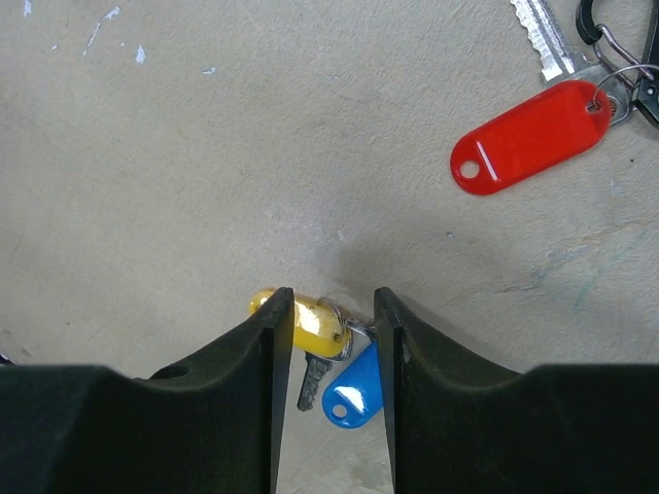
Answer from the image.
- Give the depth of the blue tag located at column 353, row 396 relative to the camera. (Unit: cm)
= 17
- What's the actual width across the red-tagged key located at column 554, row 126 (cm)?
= 2
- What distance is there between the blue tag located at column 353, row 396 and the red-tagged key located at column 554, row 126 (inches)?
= 5
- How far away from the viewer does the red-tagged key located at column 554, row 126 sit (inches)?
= 5
